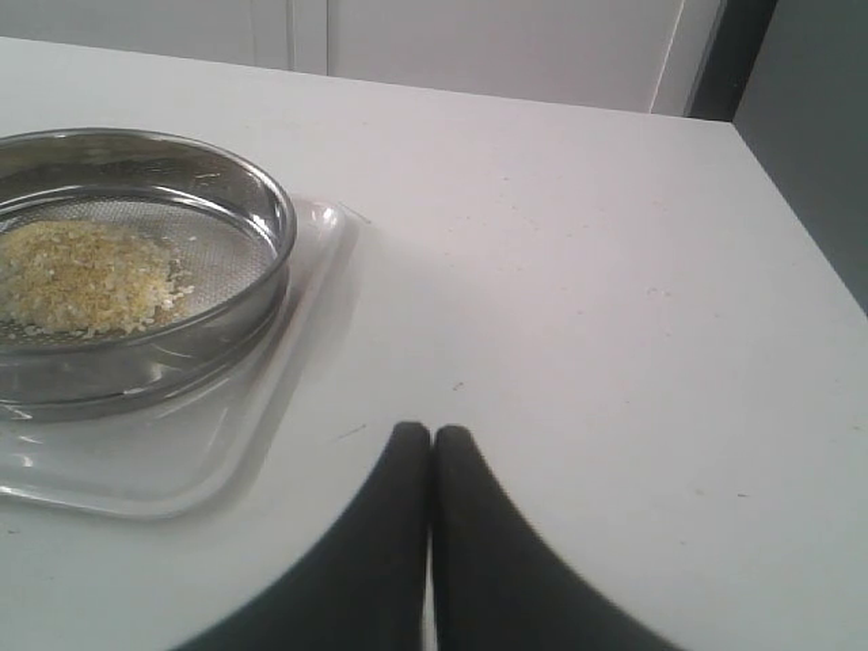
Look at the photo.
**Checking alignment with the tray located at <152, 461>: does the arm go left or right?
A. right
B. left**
B

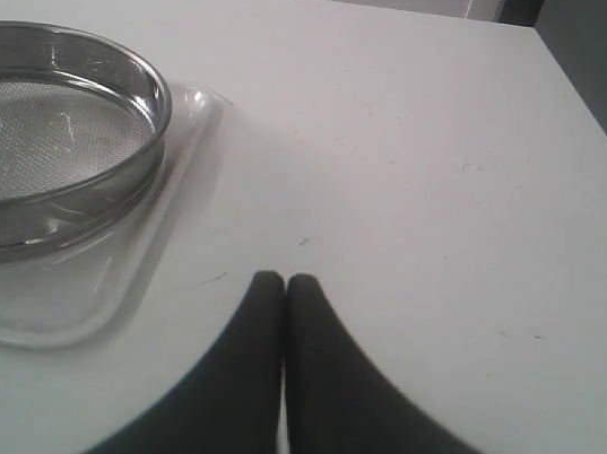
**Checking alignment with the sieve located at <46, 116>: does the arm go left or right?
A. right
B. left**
B

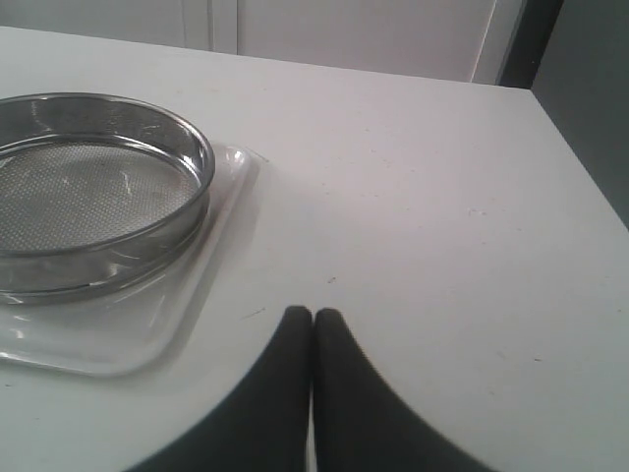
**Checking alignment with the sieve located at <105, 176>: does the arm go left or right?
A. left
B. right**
A

